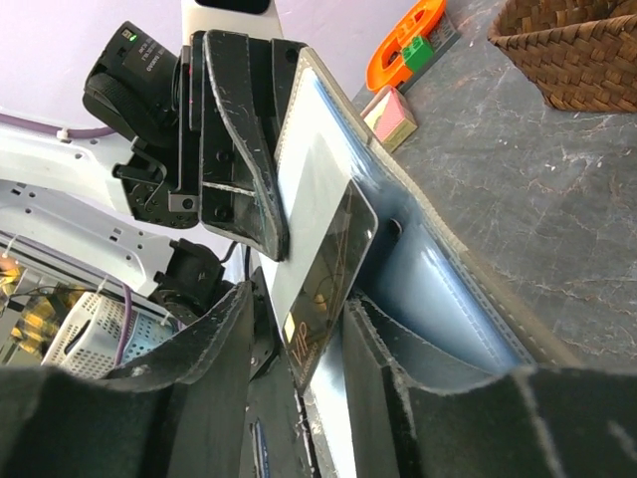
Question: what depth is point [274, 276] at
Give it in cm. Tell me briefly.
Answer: Looks like 18.8 centimetres.

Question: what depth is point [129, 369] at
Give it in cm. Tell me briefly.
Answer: Looks like 7.2 centimetres.

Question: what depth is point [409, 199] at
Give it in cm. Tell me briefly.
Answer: Looks like 11.5 centimetres.

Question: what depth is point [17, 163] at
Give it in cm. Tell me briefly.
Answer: Looks like 35.2 centimetres.

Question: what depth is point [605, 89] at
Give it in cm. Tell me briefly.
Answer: Looks like 26.4 centimetres.

